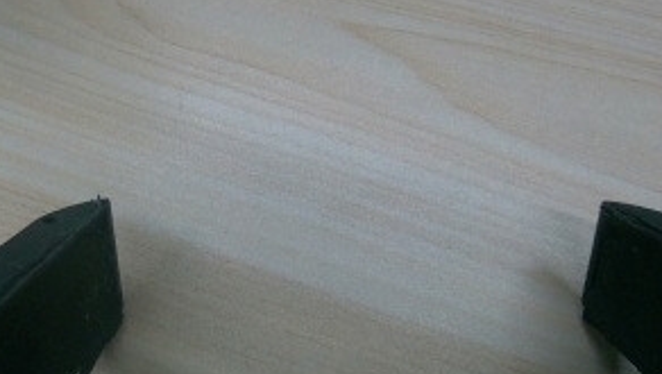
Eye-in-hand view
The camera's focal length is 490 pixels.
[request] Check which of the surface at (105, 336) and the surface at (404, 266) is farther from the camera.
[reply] The surface at (404, 266).
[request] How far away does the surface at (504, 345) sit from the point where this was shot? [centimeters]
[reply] 9.6 cm.
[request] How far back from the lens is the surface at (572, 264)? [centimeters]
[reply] 10.4 cm.
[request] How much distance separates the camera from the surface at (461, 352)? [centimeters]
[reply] 9.5 cm.
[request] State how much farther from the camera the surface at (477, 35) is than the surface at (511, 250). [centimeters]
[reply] 2.7 cm.
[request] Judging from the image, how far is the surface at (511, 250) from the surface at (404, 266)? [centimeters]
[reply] 2.3 cm.
